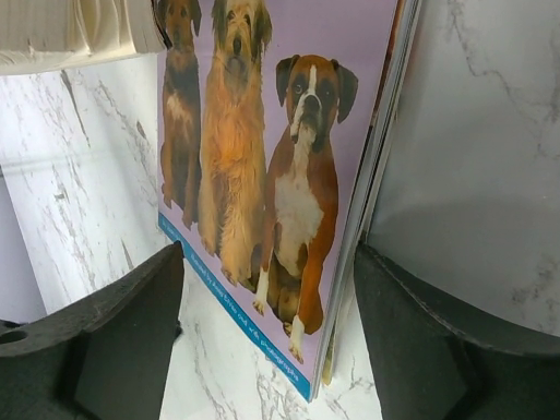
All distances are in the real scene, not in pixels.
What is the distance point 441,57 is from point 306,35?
0.150 ft

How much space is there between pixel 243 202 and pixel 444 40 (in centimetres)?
10.5

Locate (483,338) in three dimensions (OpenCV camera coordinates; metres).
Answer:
(0.034, 0.021, 0.072)

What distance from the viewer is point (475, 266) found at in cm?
12.2

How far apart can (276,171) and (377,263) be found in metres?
0.057

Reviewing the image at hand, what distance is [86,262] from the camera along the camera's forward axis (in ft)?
1.552

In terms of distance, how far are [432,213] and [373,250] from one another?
22mm

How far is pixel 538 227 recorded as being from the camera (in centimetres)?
10.6

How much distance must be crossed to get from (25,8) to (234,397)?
0.238 metres

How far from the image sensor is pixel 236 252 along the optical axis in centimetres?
20.3

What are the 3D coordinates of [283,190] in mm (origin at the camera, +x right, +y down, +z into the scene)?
(1, -7, 162)

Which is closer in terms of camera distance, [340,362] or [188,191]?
[340,362]

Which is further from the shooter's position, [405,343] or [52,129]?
[52,129]

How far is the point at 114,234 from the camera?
371mm

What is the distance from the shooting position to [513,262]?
113mm

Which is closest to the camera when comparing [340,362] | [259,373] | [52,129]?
[340,362]

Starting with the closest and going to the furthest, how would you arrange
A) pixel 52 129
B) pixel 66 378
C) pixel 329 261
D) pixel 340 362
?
pixel 66 378 < pixel 329 261 < pixel 340 362 < pixel 52 129

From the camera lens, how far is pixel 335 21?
129 millimetres

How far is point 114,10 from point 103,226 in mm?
328

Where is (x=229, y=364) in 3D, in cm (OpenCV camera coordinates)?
(-3.0, 9.3, 25.7)

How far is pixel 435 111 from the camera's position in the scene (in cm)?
11.9

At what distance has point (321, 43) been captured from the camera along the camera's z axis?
0.439 feet

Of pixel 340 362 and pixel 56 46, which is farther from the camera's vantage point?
pixel 340 362
